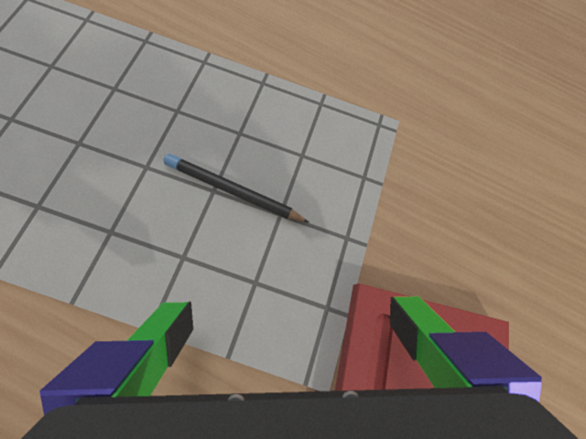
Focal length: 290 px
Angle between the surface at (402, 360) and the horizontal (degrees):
0 degrees
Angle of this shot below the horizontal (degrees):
73 degrees
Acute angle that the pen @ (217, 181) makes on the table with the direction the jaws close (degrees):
25 degrees
